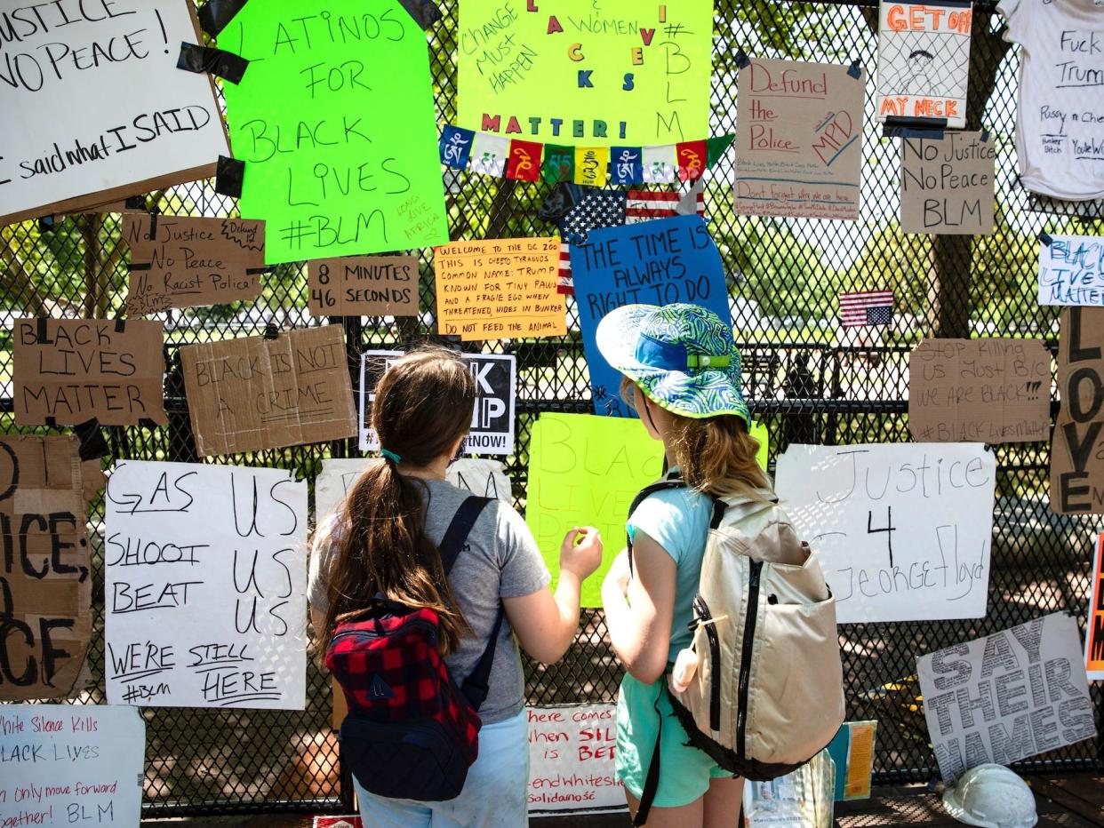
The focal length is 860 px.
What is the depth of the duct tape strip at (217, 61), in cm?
292.0
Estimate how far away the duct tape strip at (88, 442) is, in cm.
304.9
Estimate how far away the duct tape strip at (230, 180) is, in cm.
296.7
